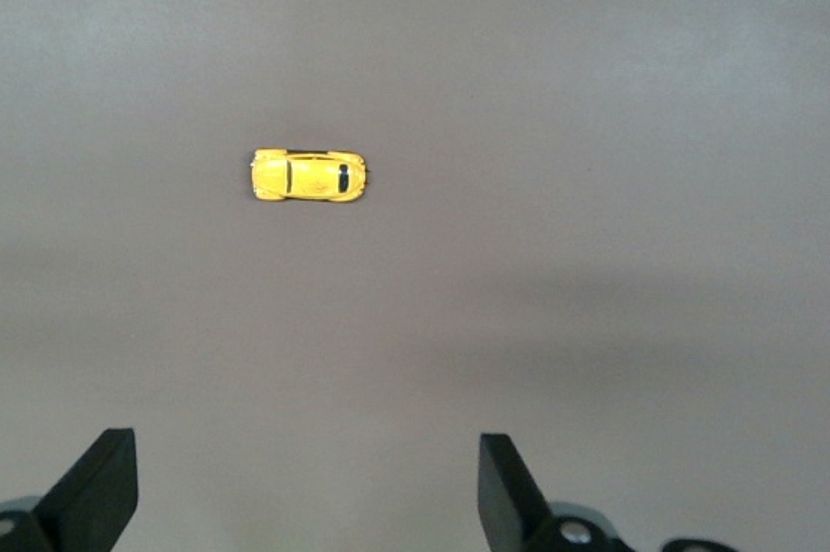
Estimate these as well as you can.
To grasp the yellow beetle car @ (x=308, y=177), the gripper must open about 44 millimeters.
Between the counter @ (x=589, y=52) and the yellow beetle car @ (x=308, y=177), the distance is 282 millimeters.
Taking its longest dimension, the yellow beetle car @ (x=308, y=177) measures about 107 millimeters.
